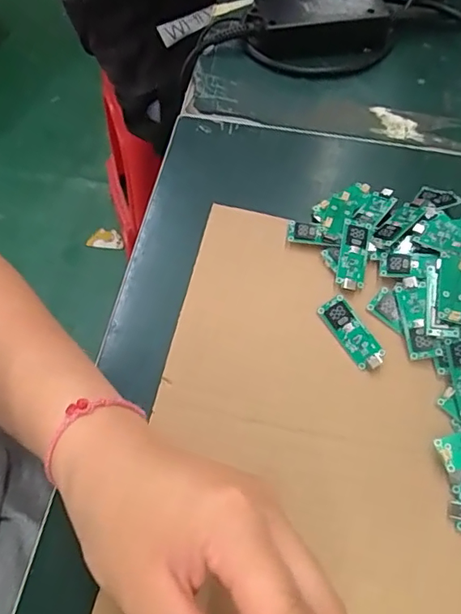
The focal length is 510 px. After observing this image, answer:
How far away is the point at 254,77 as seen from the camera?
0.440 m

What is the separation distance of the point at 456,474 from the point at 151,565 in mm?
178

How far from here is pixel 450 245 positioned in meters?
0.327

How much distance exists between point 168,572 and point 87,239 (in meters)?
1.129

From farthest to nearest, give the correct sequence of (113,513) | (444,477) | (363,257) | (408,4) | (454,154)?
(408,4), (454,154), (363,257), (444,477), (113,513)

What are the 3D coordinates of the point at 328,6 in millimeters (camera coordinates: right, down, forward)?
(85, -257, 434)

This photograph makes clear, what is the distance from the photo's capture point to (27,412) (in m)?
0.238

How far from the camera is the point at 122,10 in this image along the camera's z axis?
0.693m

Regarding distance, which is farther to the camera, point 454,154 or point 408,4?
point 408,4

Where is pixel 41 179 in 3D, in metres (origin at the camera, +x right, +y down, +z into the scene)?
(-0.473, -0.322, 1.316)

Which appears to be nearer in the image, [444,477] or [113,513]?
[113,513]

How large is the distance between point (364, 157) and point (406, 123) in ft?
0.175

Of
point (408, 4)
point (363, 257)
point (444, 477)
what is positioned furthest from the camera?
point (408, 4)

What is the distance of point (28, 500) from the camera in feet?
1.133

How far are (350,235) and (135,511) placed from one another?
22.8 centimetres

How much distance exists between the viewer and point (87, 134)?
137.8 centimetres

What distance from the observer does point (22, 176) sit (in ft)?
4.363

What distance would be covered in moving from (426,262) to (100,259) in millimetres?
984

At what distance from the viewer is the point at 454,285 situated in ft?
1.010

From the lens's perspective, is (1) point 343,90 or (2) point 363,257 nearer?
(2) point 363,257

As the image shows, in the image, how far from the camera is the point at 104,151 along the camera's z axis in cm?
127.9

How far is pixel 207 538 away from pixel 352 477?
0.449 feet

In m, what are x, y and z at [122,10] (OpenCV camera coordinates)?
(-0.141, -0.396, 0.693)
